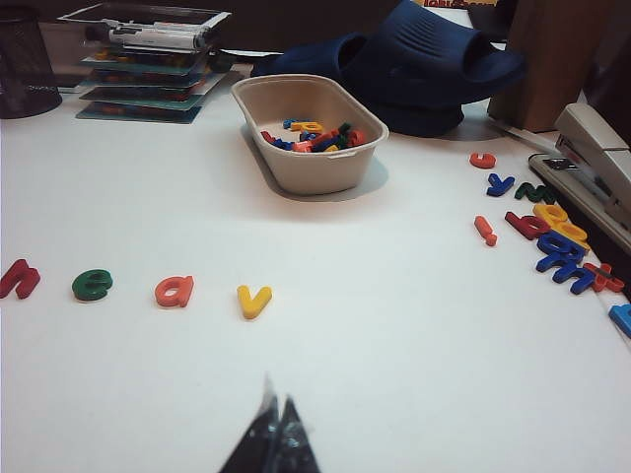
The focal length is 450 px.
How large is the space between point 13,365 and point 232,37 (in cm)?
54.7

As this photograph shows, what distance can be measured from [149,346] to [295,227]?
5.57 inches

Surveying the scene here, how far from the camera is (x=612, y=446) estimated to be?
0.705ft

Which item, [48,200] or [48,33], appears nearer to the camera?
[48,200]

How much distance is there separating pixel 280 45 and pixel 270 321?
1.658ft

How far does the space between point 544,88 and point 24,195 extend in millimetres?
507

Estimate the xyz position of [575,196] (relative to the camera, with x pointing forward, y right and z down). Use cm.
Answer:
(38.3, 21.6, -3.3)

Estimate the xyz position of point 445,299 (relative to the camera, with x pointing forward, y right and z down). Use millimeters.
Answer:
(293, 81, 42)

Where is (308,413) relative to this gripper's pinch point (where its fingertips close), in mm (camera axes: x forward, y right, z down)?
(129, 2, 52)

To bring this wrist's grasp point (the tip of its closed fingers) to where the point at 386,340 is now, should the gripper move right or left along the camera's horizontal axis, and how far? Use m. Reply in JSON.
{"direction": "right", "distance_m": 0.048}

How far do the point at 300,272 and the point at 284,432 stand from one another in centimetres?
22.6

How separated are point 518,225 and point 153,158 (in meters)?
0.334

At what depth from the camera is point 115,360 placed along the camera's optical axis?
0.246 m

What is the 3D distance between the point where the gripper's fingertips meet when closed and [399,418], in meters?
0.148

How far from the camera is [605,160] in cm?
35.5

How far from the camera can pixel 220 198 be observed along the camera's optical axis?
382 millimetres

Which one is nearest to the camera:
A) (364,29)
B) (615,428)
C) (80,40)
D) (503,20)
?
(615,428)

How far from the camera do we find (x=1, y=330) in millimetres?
260

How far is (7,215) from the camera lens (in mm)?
352

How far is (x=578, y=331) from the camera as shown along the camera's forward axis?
27.4 cm

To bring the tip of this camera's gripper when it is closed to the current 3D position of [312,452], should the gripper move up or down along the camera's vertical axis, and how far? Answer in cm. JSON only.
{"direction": "down", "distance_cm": 6.4}

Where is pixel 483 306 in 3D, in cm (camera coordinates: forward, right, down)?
(28.9, 10.4, 4.6)

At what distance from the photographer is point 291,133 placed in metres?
0.481

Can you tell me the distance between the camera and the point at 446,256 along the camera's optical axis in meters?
0.329

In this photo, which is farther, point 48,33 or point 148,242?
point 48,33

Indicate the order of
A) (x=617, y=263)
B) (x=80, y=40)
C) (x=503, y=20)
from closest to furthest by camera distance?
(x=617, y=263)
(x=80, y=40)
(x=503, y=20)

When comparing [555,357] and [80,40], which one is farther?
[80,40]
